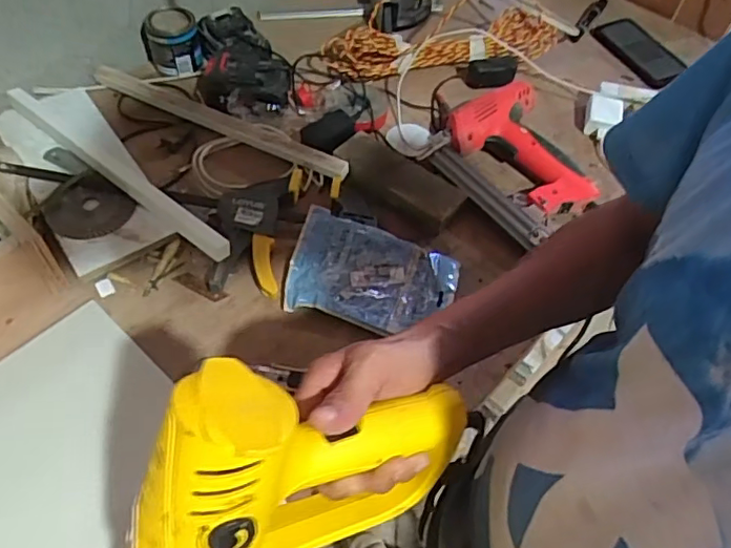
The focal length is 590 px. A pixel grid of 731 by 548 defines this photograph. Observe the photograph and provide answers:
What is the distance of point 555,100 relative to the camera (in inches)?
34.86

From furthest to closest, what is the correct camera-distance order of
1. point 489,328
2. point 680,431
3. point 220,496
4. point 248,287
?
1. point 248,287
2. point 489,328
3. point 220,496
4. point 680,431

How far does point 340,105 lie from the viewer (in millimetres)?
796

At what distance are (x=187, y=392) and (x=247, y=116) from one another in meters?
0.546

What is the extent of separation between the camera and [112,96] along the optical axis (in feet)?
2.808

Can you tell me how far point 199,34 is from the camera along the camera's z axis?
851 millimetres

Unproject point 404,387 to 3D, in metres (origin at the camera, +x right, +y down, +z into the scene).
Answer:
(0.026, 0.077, 0.396)

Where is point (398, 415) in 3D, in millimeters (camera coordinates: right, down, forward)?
(22, 92, 386)

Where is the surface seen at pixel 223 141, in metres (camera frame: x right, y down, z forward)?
(-0.194, -0.181, 0.801)

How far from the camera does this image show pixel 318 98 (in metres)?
0.860

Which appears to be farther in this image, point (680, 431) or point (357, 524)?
point (357, 524)

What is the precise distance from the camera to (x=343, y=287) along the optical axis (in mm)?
672

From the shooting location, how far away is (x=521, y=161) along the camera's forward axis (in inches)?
30.81

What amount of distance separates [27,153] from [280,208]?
333 mm

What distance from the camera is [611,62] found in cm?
93.6

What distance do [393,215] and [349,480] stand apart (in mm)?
415

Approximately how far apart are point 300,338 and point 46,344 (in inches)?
10.21

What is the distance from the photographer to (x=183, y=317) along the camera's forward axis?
25.52 inches

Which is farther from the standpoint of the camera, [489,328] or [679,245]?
[489,328]

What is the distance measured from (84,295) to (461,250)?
0.445 m

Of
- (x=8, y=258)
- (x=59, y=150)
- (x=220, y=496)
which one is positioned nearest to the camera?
(x=220, y=496)

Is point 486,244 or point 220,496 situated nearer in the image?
point 220,496

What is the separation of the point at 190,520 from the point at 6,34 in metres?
0.712
